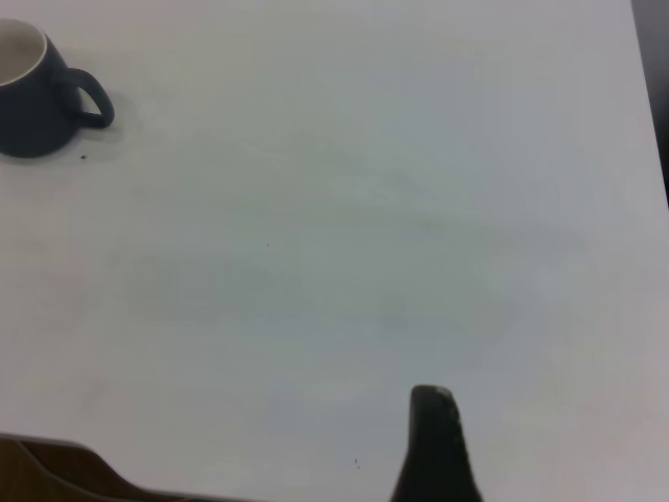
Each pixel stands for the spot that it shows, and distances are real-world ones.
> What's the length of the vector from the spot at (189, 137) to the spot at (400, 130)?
192 millimetres
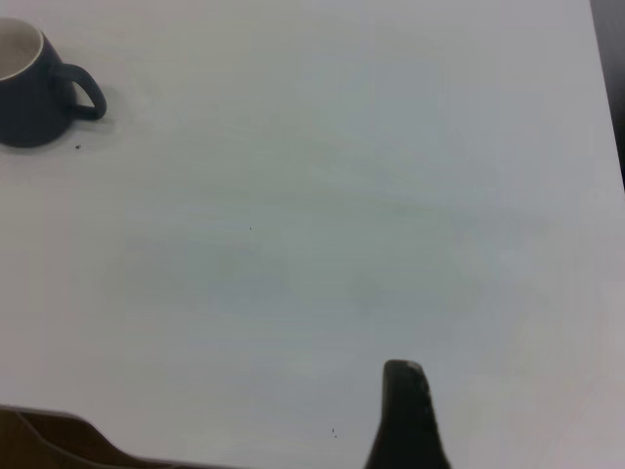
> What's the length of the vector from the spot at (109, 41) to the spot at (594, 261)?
519 millimetres
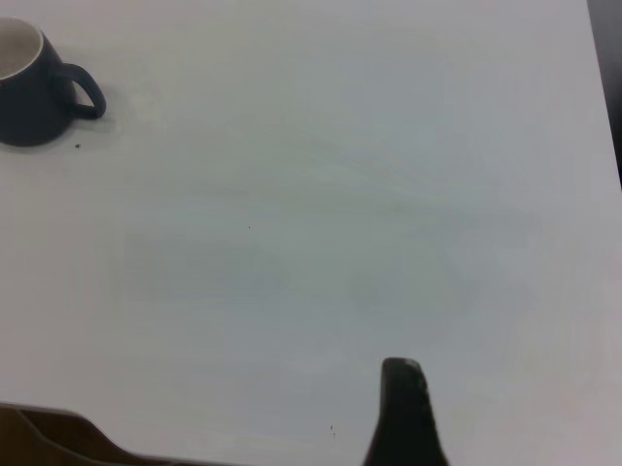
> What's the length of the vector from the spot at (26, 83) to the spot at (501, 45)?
471 millimetres
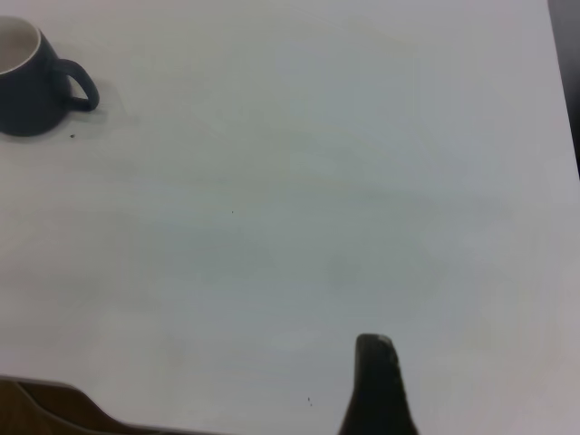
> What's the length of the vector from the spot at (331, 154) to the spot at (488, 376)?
252 millimetres
